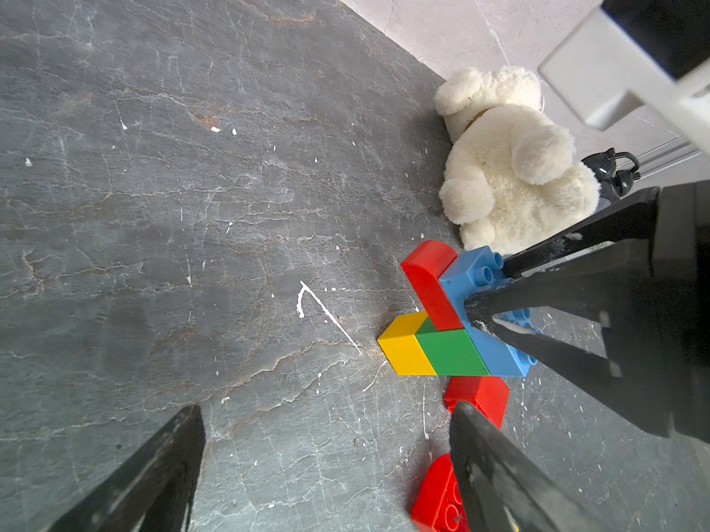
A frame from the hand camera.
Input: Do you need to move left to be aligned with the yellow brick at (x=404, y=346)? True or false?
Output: False
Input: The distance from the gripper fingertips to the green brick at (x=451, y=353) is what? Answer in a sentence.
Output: The green brick at (x=451, y=353) lies roughly 12.4 cm from the fingertips.
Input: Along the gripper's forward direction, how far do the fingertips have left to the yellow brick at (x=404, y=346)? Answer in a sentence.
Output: The forward distance from the fingertips along the approach axis to the yellow brick at (x=404, y=346) is 10.6 cm.
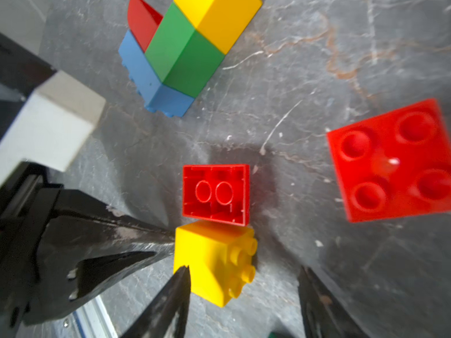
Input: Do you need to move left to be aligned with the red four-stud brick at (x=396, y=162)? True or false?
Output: False
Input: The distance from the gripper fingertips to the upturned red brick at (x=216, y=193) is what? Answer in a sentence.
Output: The upturned red brick at (x=216, y=193) lies roughly 4.4 cm from the fingertips.
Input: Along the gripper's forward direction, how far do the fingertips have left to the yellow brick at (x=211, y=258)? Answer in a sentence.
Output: The forward distance from the fingertips along the approach axis to the yellow brick at (x=211, y=258) is 0.9 cm.
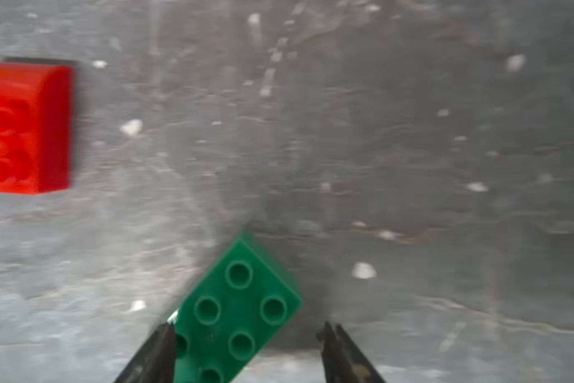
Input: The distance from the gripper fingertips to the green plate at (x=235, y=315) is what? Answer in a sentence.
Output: The green plate at (x=235, y=315) lies roughly 0.9 cm from the fingertips.
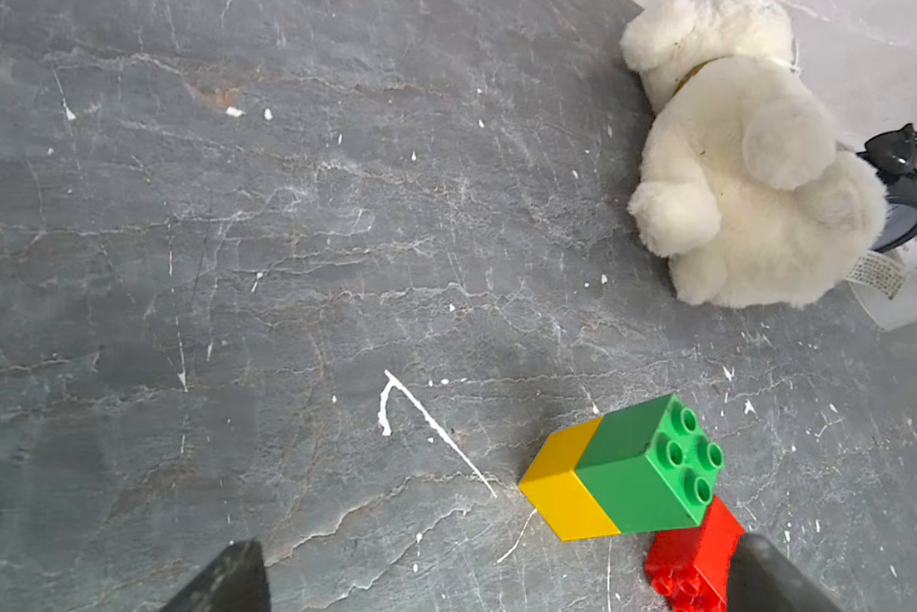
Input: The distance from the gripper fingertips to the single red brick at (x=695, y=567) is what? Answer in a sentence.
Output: The single red brick at (x=695, y=567) lies roughly 19.5 cm from the fingertips.
